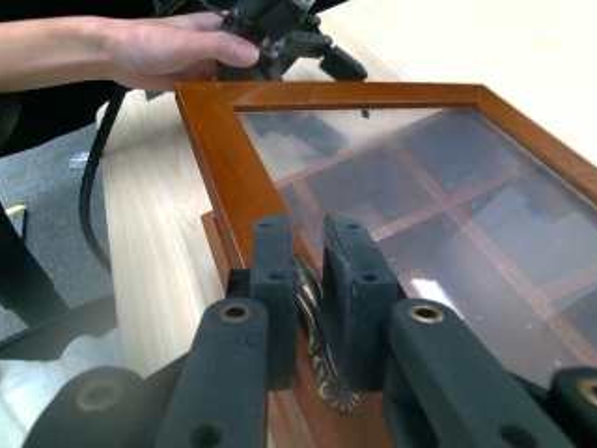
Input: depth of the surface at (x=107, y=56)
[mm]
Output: Roughly 311 millimeters.
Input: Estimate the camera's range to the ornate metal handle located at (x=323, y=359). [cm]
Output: About 9.7 centimeters.
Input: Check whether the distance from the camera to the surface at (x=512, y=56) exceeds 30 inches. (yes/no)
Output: No.
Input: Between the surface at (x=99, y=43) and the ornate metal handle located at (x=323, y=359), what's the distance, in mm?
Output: Looks like 315 millimeters.
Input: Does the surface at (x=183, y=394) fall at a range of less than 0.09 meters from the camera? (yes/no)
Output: Yes.
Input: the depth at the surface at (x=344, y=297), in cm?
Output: Approximately 8.3 centimeters.
